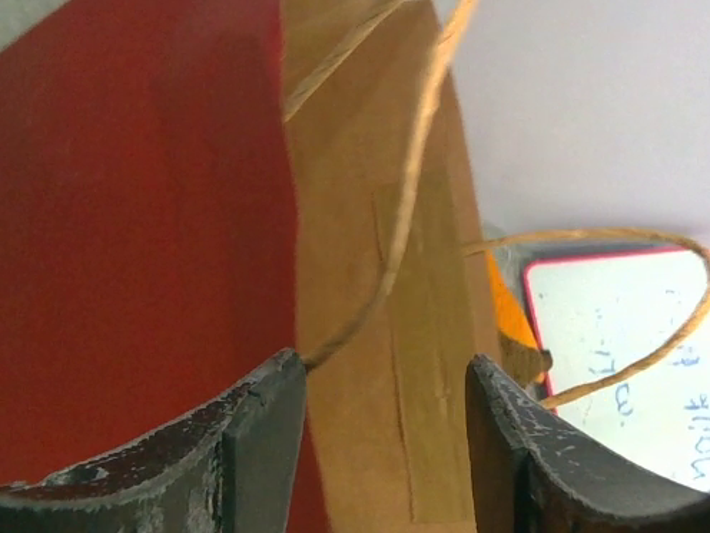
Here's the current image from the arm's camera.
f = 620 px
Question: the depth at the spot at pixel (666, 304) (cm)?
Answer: I'd estimate 83.6 centimetres.

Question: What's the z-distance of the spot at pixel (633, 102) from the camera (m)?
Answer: Roughly 0.611 metres.

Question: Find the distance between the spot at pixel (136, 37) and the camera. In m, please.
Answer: Close to 0.251 metres.

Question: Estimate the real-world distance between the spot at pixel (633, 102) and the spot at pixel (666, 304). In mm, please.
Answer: 352 millimetres

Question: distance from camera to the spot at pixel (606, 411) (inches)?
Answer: The spot at pixel (606, 411) sits about 31.2 inches away.

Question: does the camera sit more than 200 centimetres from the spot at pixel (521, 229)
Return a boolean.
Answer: False

